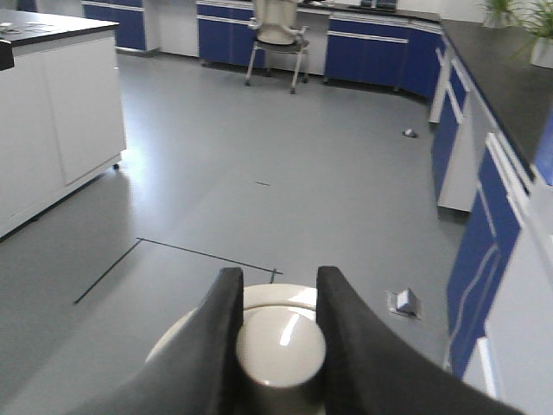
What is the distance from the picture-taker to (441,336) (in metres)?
1.489

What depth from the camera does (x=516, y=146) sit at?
1011 millimetres

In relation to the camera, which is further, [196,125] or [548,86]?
[196,125]

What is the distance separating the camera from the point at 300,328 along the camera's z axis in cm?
11.0

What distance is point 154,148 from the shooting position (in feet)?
9.057

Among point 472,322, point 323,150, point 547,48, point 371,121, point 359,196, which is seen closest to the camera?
point 472,322

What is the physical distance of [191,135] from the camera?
3029 mm

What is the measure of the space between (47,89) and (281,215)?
1175 mm

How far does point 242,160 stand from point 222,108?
3.599 ft

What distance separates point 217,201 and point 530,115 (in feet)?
4.741

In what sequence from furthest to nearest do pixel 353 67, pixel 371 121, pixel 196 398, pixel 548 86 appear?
pixel 353 67, pixel 371 121, pixel 548 86, pixel 196 398

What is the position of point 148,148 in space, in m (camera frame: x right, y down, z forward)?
(-0.822, -0.289, 2.753)

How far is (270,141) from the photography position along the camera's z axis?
9.957 feet

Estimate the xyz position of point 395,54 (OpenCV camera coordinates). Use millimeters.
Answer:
(1186, -1378, 4277)

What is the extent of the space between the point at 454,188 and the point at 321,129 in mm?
1407

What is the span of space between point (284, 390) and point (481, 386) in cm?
64.4

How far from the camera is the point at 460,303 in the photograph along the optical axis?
1334 mm

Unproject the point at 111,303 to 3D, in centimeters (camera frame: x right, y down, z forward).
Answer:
(-58.3, 38.9, 152.0)

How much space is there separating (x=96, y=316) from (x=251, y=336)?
60.30 inches

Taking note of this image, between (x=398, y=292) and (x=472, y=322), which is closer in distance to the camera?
(x=472, y=322)

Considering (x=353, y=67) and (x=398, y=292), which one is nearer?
(x=398, y=292)

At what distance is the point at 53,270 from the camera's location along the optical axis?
1.650 m

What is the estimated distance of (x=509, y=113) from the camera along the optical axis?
125.3cm
